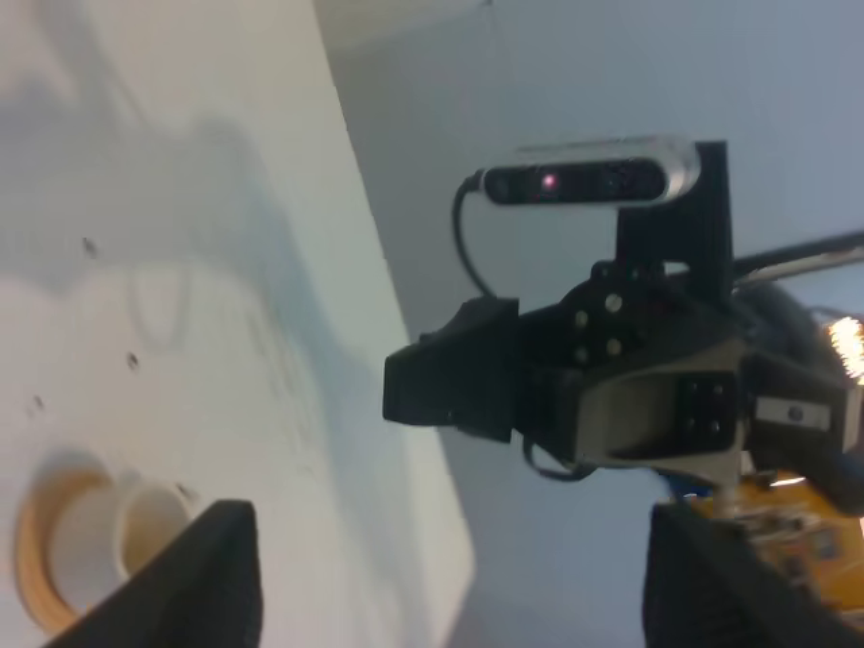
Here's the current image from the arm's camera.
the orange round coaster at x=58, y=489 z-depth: 15 inches
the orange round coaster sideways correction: left 7 inches
